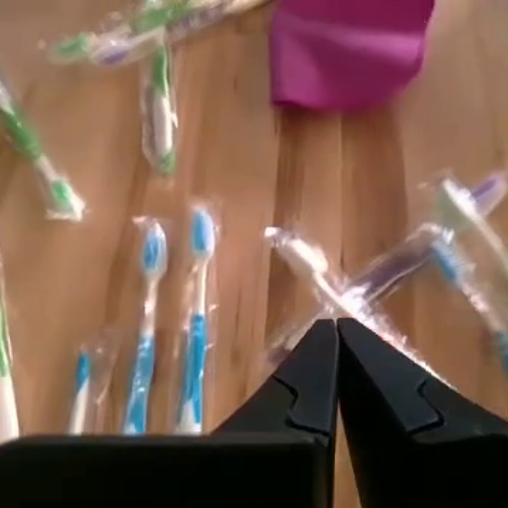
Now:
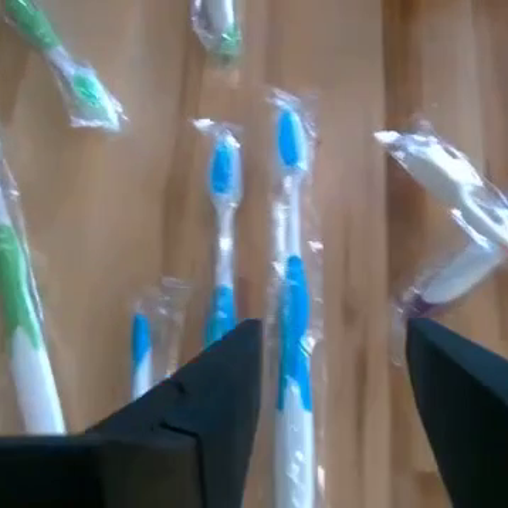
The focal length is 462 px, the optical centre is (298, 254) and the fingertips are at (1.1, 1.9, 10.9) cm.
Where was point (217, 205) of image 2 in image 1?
[147, 277]
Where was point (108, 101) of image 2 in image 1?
[75, 200]
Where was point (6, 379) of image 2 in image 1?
out of view
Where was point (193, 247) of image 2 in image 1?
[127, 307]
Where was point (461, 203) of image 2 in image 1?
[315, 280]
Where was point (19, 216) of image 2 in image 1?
[1, 281]
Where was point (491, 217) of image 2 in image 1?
[335, 291]
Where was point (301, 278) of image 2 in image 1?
[202, 331]
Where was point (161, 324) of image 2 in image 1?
[98, 360]
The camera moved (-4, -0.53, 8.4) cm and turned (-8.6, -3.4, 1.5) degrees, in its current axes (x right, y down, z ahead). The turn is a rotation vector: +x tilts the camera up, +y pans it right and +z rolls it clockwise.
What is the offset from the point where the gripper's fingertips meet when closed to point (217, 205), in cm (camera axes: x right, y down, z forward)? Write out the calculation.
In image 1: (147, 277)
Lens distortion: small
With the camera's turn undone = (147, 277) rotated by (8.6, 3.4, -1.5) degrees = (176, 211)
Disparity in x = 176 - 217 = -41 px
Pixels from centre = 176 - 298 = -122 px
Depth = (focal length × move right - pixels from centre × move ahead) / disparity = (462 × (-4) - (-122) × 8.4) / (-41) = (-1848 - (-1024.8)) / (-41) = -823.2 / (-41) = 20.1 cm
Right of the camera = (x - centre x) × depth / focal length = (217 - 298) × 20.1 / 462 = -3.5 cm
Down from the camera = (y - centre y) × depth / focal length = (205 - 254) × 20.1 / 462 = -2.1 cm
Offset = (right, down, depth) - fingertips = (-3.5, -2.1, 20.1) - (1.1, 1.9, 10.9) = (-4.6, -4.0, 9.2) cm
Would closing now pinch that exact spot? no
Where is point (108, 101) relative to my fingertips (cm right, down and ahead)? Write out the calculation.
In image 1: (75, 200)
Lens distortion: small
With the camera's turn undone = (75, 200) rotated by (8.6, 3.4, -1.5) degrees = (100, 136)
Disparity in y = 136 - 101 = 35 px
Pixels from centre = 136 - 254 = -118 px
Depth = (focal length × move down - pixels from centre × move ahead) / disparity = (462 × (-0.53) - (-118) × 8.4) / 35 = (-244.86 - (-991.2)) / 35 = 746.34 / 35 = 21.3 cm
Right of the camera = (x - centre x) × depth / focal length = (108 - 298) × 21.3 / 462 = -8.8 cm
Down from the camera = (y - centre y) × depth / focal length = (101 - 254) × 21.3 / 462 = -7.1 cm
Offset = (right, down, depth) - fingertips = (-8.8, -7.1, 21.3) - (1.1, 1.9, 10.9) = (-9.9, -9.0, 10.4) cm
Would closing now pinch that exact spot? no
